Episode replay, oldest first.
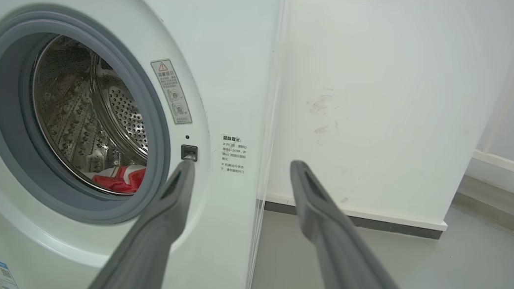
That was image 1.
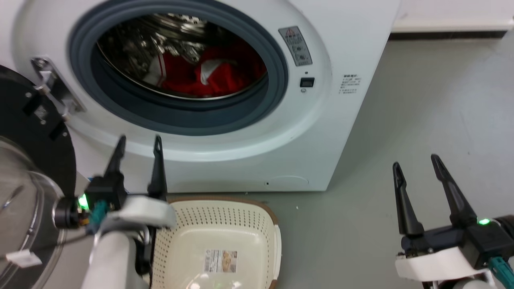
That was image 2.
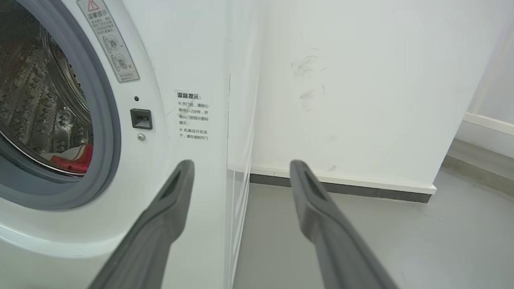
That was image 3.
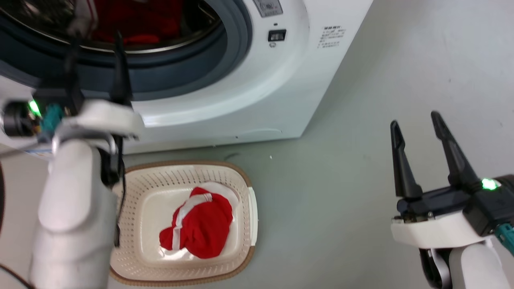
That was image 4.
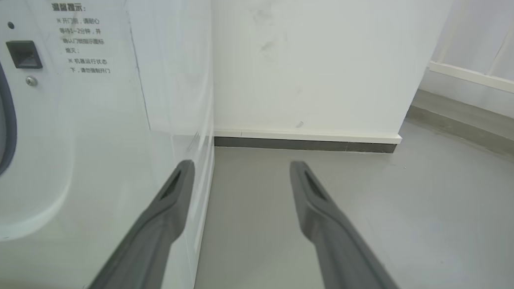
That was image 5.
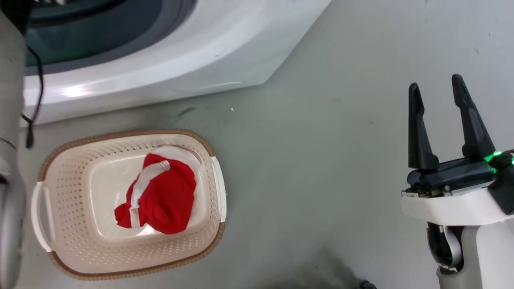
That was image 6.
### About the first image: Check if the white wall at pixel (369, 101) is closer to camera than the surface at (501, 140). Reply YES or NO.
YES.

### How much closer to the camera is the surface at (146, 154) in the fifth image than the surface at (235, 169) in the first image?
86 mm.

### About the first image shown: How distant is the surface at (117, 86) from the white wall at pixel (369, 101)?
About 817 mm.

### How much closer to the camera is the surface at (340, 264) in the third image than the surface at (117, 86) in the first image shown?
665 mm.

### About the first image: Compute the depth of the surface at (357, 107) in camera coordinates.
About 858 mm.

